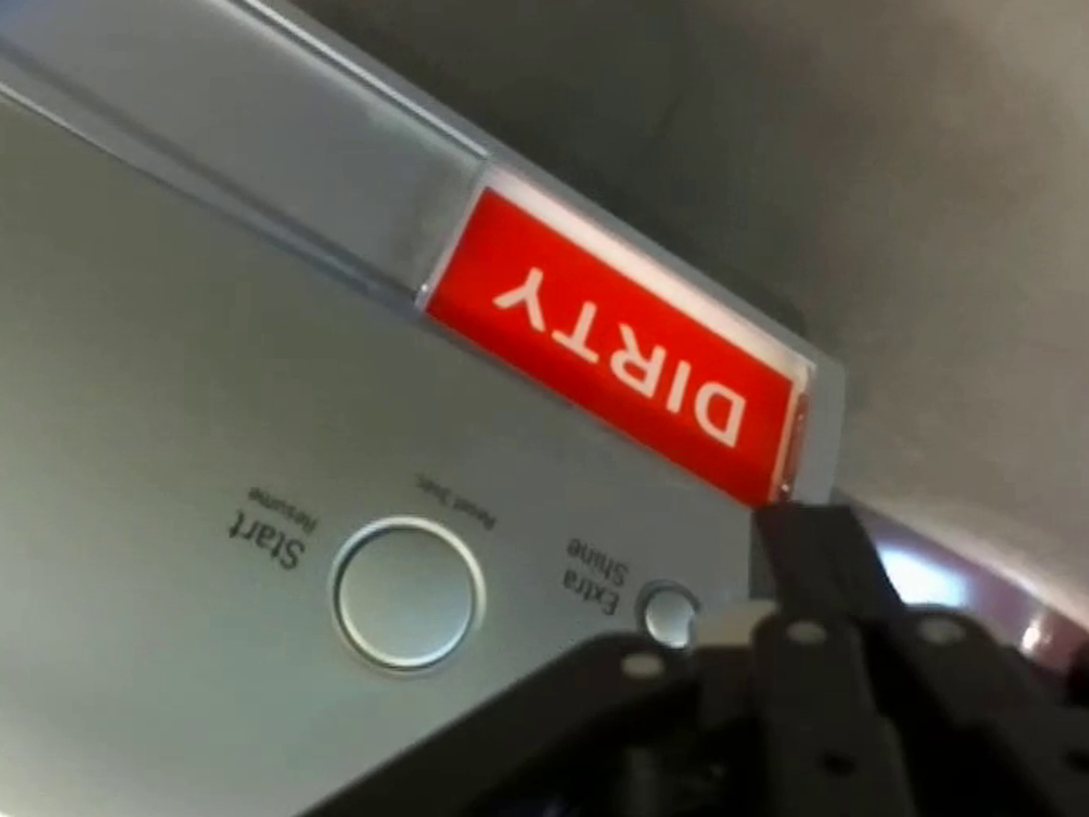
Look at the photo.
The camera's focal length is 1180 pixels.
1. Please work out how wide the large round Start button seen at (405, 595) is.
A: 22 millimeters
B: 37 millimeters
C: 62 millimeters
A
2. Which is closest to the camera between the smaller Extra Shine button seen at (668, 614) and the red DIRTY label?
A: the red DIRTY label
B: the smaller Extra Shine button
B
